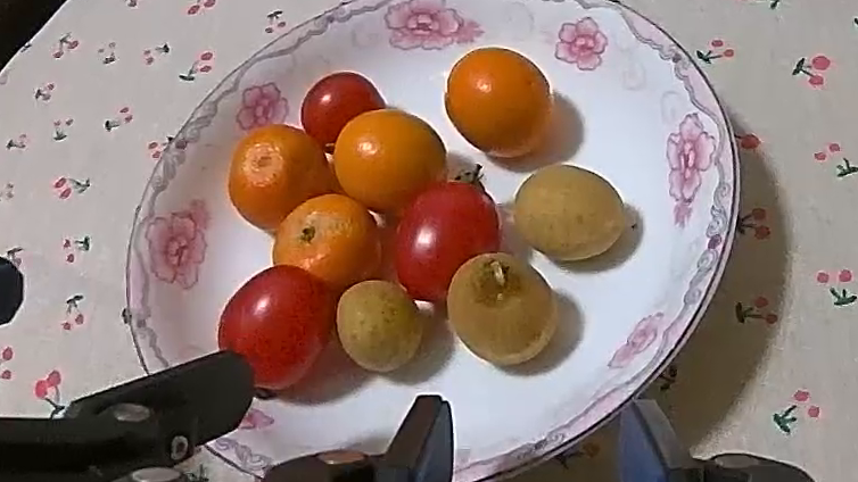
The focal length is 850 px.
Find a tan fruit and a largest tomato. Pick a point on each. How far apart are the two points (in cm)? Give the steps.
Tan fruit: at (502, 307), depth ≈ 22.0 cm
Largest tomato: at (452, 219), depth ≈ 23.8 cm
Gap in the image plane ≈ 2.7 cm
Depth gap = 23.8 - 22.0 = 1.8 cm
Straight-line distance = sqrt(gap in the image plane^2 + depth gap^2) = sqrt(2.7^2 + 1.8^2) = 3.2 cm
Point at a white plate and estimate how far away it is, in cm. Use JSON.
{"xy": [641, 117], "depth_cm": 26.4}
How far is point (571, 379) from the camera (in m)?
0.22
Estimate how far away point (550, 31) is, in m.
0.29
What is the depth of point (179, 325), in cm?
24.0
